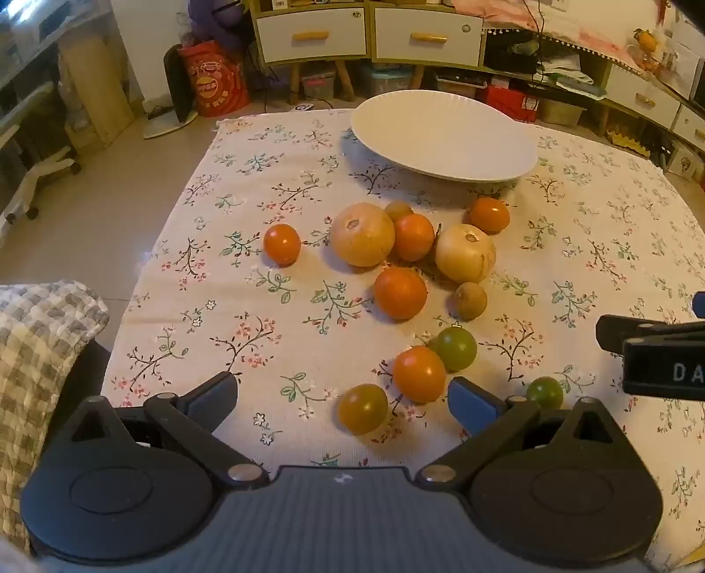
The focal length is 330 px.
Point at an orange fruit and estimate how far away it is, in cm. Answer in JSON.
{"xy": [400, 289], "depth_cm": 22.1}
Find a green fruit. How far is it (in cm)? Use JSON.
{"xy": [544, 390], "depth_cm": 18.2}
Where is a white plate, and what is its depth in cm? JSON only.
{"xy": [439, 134], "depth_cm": 36.6}
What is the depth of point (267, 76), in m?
1.04
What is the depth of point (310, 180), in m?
0.33
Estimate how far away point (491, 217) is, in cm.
27.1
